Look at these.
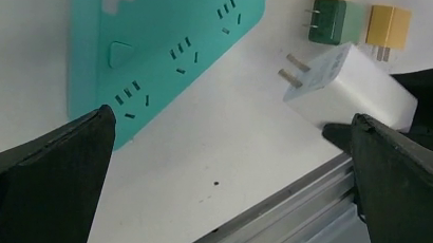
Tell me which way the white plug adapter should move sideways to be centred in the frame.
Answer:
Left
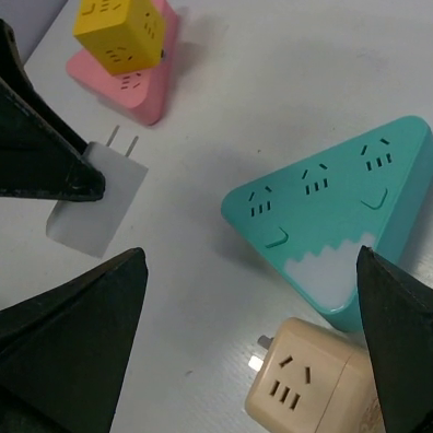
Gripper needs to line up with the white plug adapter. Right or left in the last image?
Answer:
Right
